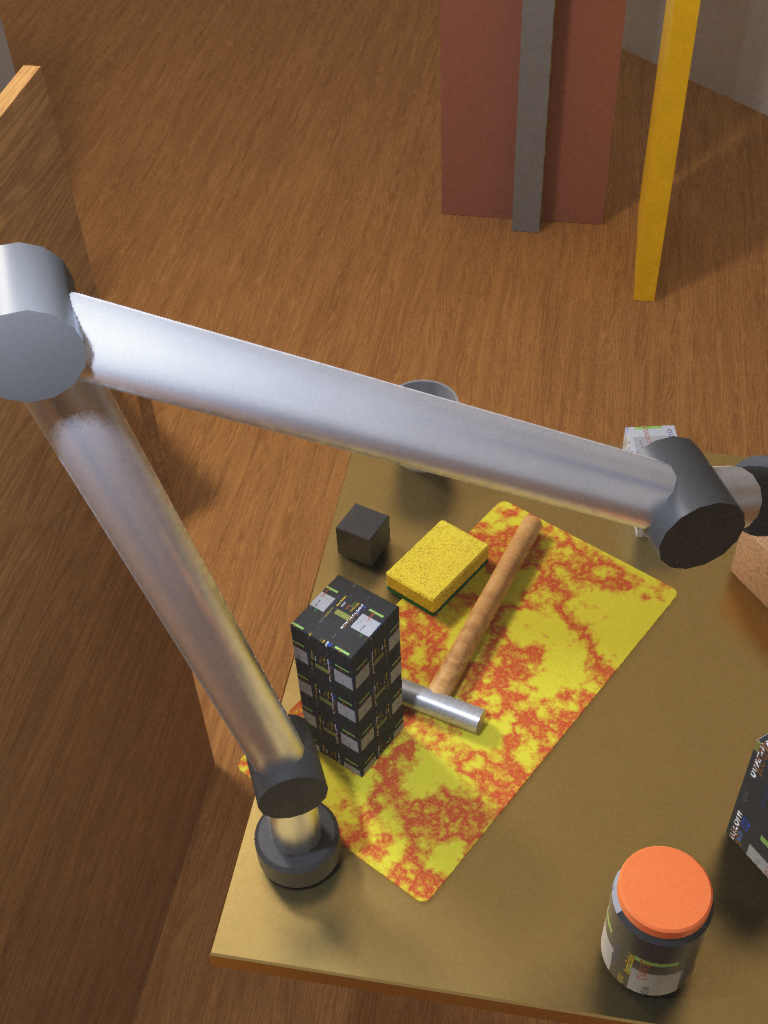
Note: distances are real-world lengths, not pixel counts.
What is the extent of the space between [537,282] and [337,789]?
2.418 metres

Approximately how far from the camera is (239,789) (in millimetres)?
2298

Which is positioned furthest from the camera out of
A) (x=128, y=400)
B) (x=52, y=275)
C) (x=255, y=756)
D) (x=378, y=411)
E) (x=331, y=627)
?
(x=128, y=400)

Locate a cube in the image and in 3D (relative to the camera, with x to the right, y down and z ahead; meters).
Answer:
(363, 534), at (-0.024, 0.026, 1.399)

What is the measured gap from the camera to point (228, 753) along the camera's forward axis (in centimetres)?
235.5

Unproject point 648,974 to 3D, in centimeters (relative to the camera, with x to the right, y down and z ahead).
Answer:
(22.6, 39.5, 102.9)

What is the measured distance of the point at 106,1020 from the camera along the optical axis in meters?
1.865

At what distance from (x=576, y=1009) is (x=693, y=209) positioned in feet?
9.840

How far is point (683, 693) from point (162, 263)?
2.609m

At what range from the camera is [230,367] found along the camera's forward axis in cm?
69.4

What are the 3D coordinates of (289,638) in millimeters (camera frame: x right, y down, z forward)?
(-200, 267, 2547)

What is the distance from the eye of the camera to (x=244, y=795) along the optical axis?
90.12 inches

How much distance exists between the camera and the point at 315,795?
1045 mm

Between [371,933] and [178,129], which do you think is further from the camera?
[178,129]

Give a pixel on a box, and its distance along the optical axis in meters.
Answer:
[350, 673], 1.098 meters

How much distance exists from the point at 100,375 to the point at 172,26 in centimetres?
438.6

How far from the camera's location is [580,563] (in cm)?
141.4

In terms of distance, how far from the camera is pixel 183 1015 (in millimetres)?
2004

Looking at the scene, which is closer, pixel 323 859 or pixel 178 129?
pixel 323 859
